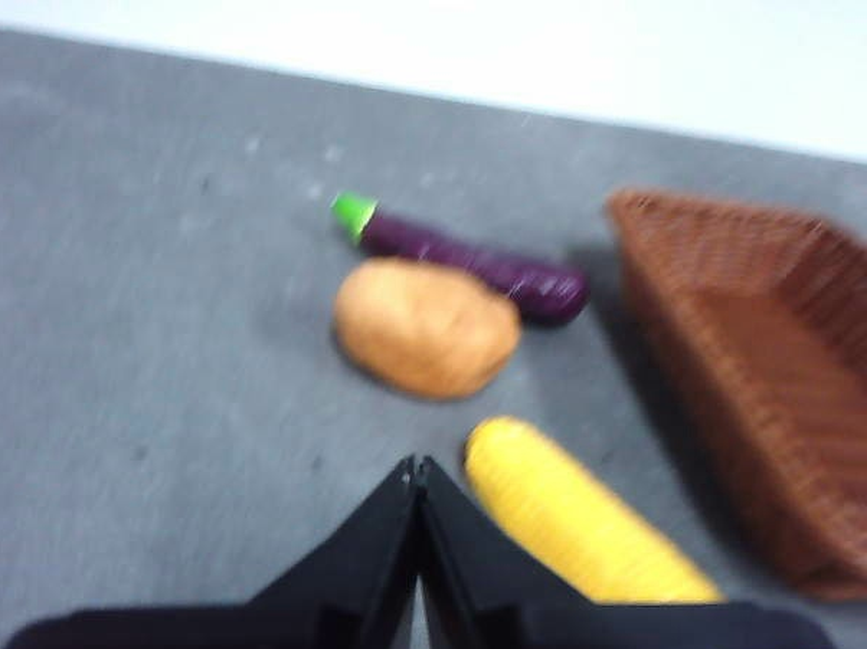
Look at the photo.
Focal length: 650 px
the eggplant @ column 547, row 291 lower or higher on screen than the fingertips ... higher
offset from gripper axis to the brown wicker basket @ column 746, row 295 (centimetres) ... right by 24.7, down by 6.5
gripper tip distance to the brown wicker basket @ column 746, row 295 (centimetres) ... 44.2
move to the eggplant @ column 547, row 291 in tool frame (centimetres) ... right by 7.8, down by 3.4, forward by 26.1
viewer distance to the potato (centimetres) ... 30.4
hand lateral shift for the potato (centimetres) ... right by 0.5
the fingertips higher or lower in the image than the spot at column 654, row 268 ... lower
